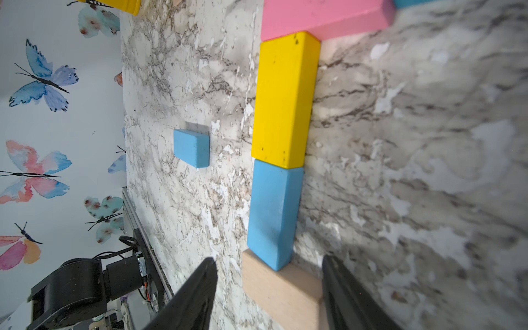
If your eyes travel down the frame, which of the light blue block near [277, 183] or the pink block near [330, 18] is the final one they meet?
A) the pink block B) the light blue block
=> B
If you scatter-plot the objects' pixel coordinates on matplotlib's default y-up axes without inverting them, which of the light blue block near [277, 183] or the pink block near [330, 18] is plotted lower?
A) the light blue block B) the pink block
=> B
